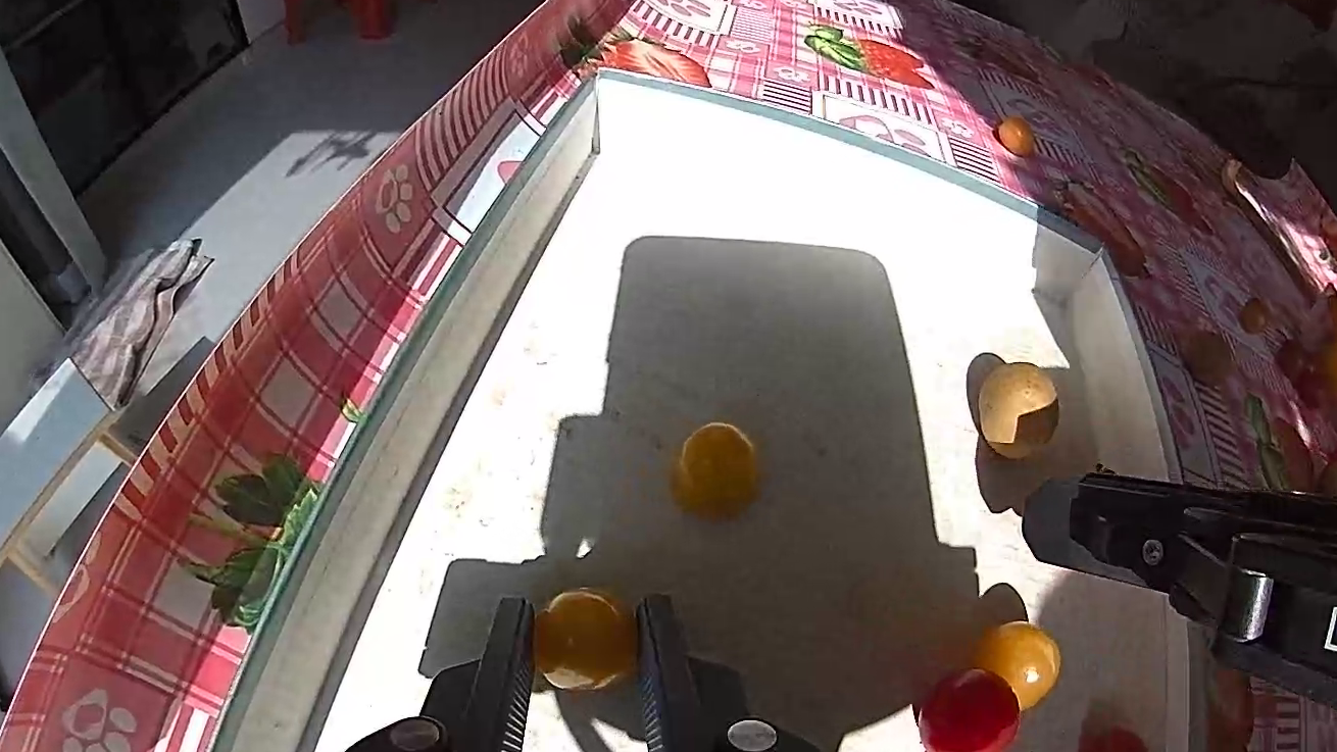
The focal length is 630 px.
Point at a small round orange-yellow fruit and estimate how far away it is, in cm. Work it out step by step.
Location: (582, 633)
Endpoints: (585, 589), (585, 690)
Span in the image = 690 - 589 = 101 px
Actual span ≈ 2.0 cm
Depth = focal length × actual span / span in the image = 630 × 2.0 / 101 = 12.5 cm
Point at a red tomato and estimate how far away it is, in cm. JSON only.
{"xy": [968, 716], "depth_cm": 10.4}
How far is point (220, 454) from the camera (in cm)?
11.7
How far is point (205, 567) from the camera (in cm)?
11.5
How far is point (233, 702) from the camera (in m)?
0.089
